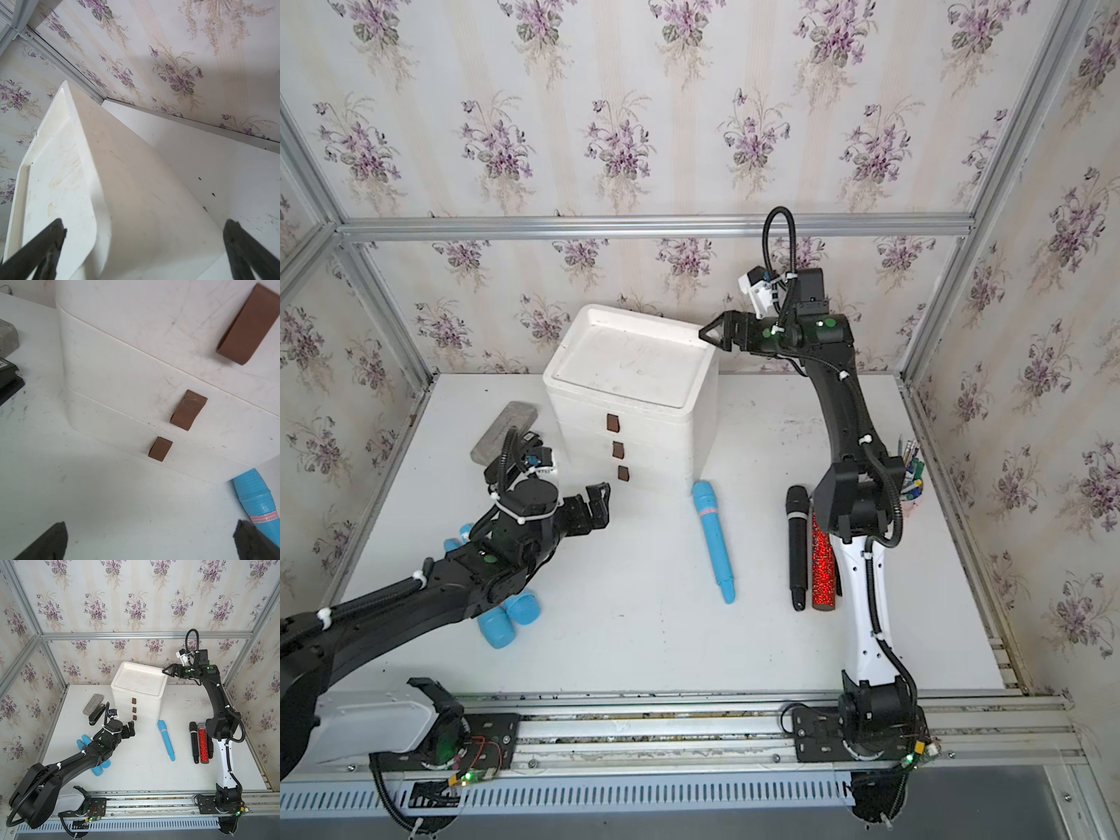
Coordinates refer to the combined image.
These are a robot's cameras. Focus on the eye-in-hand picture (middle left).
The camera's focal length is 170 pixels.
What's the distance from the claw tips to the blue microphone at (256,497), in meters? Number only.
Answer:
0.215
